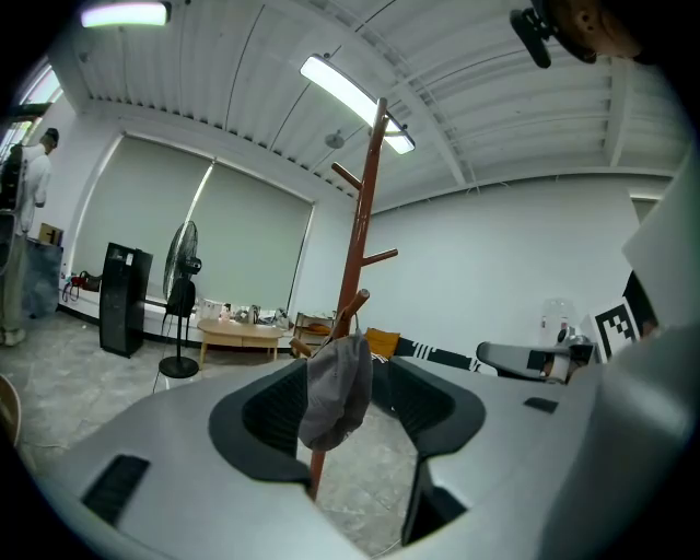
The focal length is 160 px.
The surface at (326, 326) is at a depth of 2.55 m.
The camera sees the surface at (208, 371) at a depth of 1.22 m.
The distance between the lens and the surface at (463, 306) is 1.61 m.
